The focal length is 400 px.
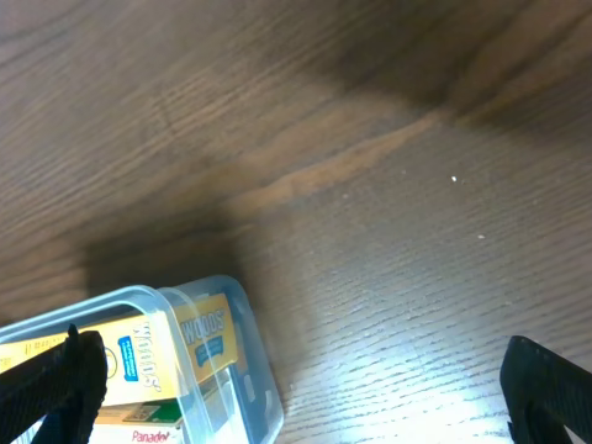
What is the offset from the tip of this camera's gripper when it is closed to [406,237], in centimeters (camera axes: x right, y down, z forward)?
(6.3, -2.5, 13.8)

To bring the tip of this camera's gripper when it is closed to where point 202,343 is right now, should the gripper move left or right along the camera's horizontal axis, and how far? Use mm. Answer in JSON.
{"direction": "left", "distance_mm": 49}

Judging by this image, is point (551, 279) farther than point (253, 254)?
No

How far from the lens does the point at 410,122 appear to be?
22.8 centimetres

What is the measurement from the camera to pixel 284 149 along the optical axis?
253 millimetres

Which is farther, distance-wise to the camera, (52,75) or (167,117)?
(52,75)

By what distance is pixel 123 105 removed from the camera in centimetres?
29.0

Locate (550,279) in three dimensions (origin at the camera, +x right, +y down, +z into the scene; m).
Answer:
(0.136, 0.031, 0.210)

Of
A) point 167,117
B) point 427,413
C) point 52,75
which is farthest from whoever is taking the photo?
point 52,75

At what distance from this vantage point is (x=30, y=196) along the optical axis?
32.4 centimetres

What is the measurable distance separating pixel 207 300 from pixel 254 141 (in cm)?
10.5

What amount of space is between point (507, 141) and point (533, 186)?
0.092 ft

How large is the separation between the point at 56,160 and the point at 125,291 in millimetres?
188

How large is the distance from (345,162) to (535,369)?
0.174 metres

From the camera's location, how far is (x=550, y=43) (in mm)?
204

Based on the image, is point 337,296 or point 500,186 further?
point 337,296

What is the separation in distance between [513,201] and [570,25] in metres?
0.094

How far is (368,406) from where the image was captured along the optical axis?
24.6 cm

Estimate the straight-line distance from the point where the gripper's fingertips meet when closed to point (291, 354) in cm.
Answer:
17.3

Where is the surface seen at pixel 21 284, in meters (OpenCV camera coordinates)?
(-0.227, 0.052, 0.333)

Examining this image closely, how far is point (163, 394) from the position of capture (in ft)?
0.623

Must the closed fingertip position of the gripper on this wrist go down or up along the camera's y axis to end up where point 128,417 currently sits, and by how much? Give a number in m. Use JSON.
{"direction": "down", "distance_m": 0.066}

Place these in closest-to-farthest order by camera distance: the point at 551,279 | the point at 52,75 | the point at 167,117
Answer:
the point at 551,279
the point at 167,117
the point at 52,75

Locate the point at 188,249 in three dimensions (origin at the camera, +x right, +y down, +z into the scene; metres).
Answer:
(-0.075, 0.019, 0.280)

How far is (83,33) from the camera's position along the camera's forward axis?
298mm

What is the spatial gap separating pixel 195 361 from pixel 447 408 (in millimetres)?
147

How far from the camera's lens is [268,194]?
0.259 m
